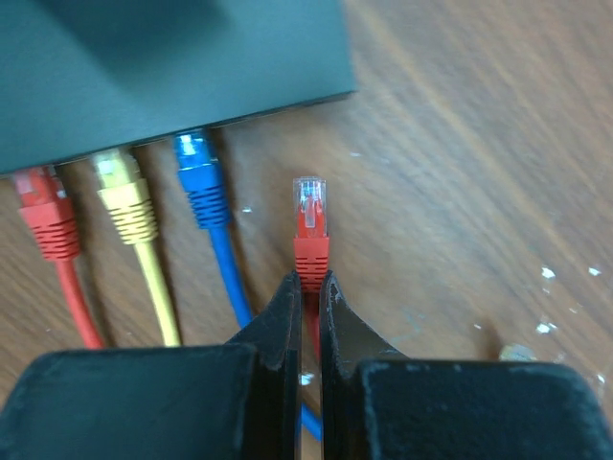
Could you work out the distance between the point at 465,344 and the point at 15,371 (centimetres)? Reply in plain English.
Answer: Just about 20 cm.
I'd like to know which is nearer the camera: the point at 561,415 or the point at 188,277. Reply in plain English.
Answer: The point at 561,415 is closer.
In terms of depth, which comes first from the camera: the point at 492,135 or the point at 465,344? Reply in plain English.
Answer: That would be the point at 492,135.
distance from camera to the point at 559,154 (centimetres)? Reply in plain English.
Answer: 14 cm or so.
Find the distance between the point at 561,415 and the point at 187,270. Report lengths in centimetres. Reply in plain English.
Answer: My estimate is 14 cm.
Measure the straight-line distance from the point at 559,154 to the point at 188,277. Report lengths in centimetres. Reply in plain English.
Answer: Just about 15 cm.
